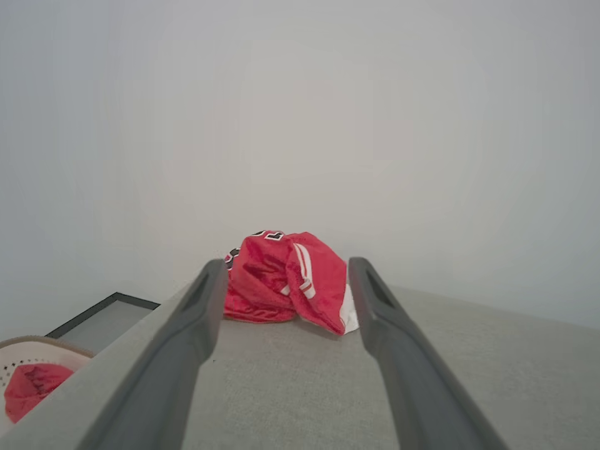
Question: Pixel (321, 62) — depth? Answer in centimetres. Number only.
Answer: 59.6

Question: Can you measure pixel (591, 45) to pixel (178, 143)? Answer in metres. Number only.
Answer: 0.831

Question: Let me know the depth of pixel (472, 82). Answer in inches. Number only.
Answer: 21.5

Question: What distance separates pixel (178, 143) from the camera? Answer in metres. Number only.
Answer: 0.742

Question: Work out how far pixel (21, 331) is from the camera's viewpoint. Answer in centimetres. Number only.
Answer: 69.4

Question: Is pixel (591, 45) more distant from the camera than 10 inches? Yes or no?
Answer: Yes

